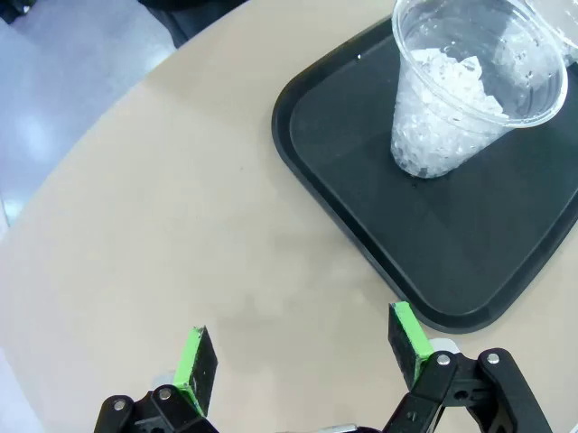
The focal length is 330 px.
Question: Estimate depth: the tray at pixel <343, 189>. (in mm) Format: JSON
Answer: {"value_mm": 268}

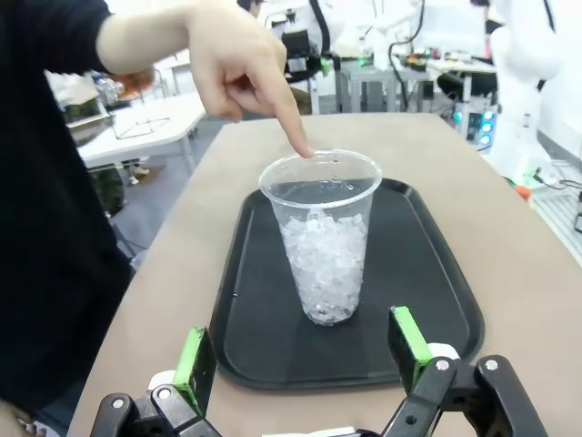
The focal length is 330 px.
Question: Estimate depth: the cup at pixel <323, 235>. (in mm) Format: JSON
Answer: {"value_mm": 232}

